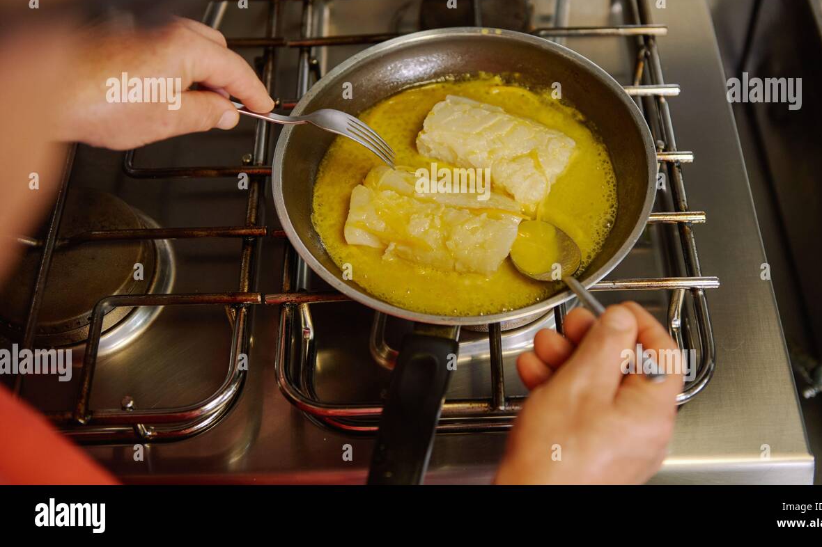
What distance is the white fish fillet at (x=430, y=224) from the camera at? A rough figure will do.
Estimated at 67 centimeters.
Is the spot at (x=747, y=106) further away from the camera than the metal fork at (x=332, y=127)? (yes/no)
Yes
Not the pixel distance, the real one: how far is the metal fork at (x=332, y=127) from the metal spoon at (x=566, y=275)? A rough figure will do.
Close to 19 centimeters.
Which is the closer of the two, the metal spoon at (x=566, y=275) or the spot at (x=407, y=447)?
The spot at (x=407, y=447) sits closer.
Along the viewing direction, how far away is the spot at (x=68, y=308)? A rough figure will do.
It's roughly 66 centimeters from the lens.
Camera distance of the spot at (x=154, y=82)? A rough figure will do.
Estimated at 62 centimeters.
